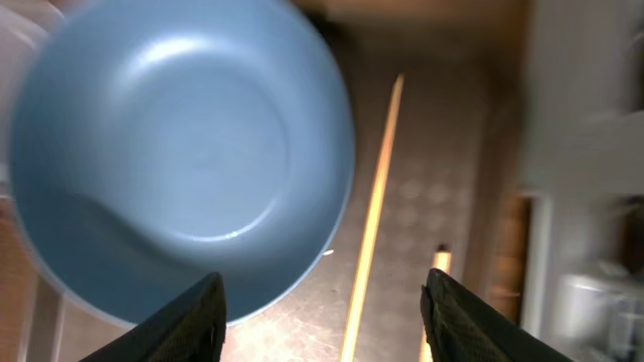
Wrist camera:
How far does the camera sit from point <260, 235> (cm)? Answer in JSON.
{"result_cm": 22}
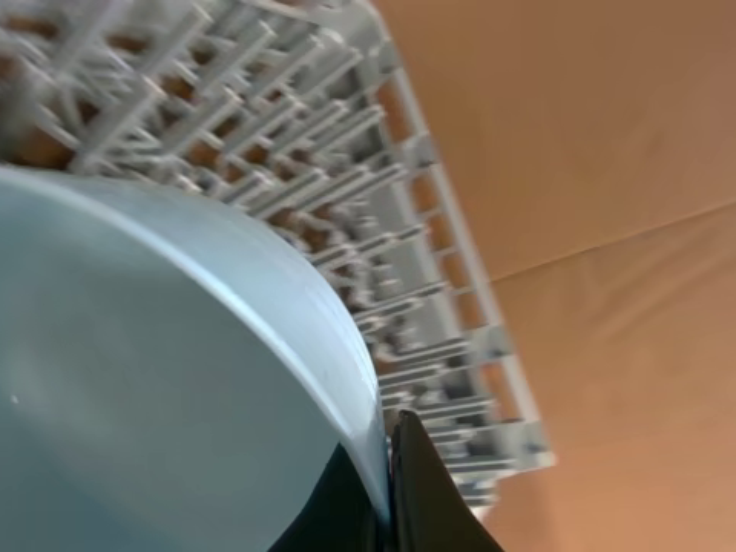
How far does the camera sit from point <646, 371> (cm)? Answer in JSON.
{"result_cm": 55}
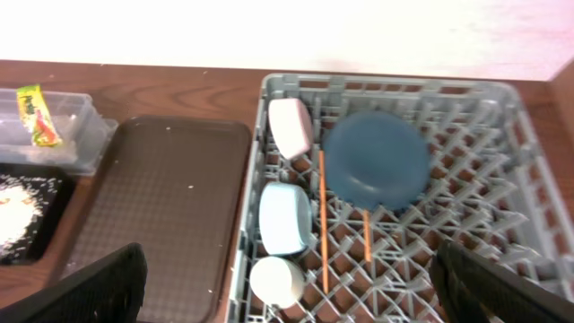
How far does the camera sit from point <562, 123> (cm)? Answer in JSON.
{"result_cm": 63}
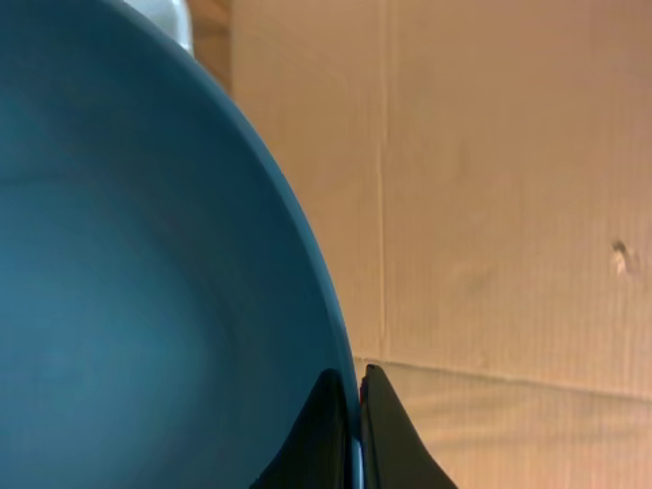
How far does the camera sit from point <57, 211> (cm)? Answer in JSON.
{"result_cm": 13}
